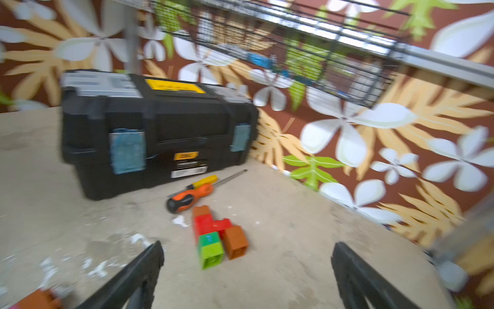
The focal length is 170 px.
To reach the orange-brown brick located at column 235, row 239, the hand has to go left.
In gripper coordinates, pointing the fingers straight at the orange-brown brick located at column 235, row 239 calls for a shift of 2 centimeters left and 17 centimeters down.
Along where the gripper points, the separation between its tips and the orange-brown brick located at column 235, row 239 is 15 centimeters.
